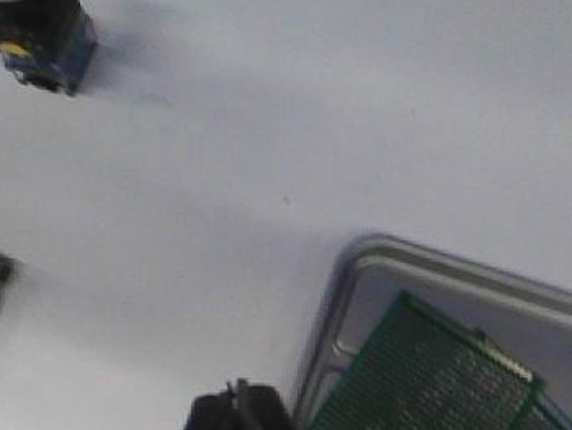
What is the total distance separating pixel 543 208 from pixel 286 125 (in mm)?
113

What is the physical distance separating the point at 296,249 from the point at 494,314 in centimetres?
8.1

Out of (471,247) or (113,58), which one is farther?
(113,58)

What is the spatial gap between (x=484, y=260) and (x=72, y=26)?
0.668 feet

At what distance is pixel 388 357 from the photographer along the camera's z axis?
31.0 centimetres

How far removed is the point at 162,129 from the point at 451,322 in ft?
0.498

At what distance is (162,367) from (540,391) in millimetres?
142

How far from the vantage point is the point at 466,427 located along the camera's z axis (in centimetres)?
29.7

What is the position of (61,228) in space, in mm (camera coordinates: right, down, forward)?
(-98, 6, 344)

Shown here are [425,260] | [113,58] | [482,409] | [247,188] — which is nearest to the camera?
[482,409]

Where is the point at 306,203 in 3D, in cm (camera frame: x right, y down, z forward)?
(0.9, -0.5, 34.4)

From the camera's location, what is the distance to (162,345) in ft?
1.046

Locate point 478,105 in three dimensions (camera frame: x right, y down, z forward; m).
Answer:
(0.083, -0.047, 0.360)

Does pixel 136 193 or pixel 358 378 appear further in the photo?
pixel 136 193

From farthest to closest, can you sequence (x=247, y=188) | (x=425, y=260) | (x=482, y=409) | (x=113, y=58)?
(x=113, y=58), (x=247, y=188), (x=425, y=260), (x=482, y=409)

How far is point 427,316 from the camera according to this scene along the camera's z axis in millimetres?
316

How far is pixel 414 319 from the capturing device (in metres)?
0.316

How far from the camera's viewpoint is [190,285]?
330 mm

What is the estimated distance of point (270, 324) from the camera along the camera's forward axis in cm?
32.1

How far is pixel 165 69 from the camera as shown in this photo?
378 millimetres

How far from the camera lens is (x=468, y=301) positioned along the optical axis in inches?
12.55

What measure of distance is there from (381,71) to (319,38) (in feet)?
0.112

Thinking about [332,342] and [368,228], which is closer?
[332,342]
